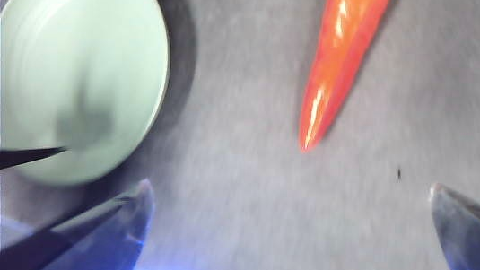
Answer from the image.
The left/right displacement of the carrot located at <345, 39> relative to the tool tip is 0.04 m right.
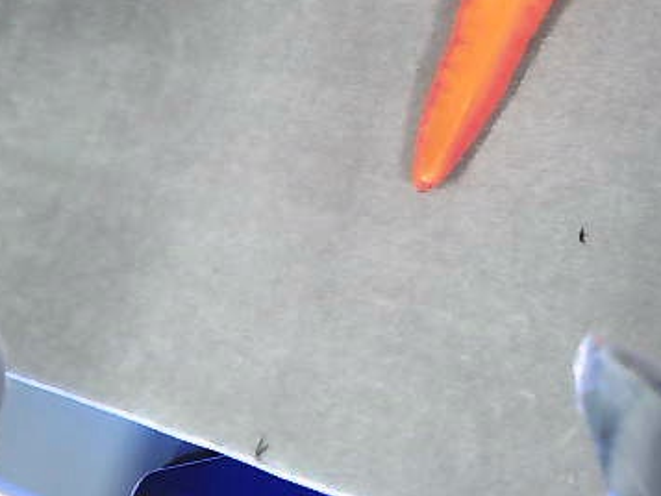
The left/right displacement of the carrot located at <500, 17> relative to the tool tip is 0.09 m right.
